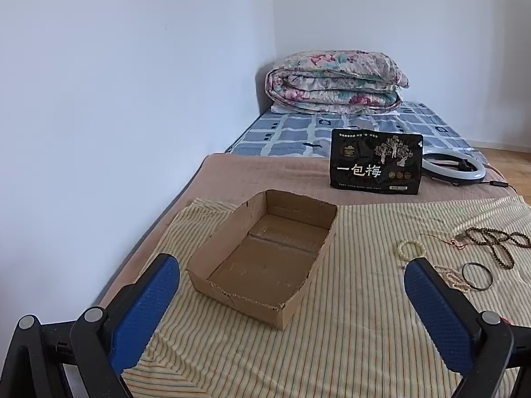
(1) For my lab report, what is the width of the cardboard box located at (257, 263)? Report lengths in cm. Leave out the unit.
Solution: 18.0
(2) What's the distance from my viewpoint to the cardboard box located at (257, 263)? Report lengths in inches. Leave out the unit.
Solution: 18.3
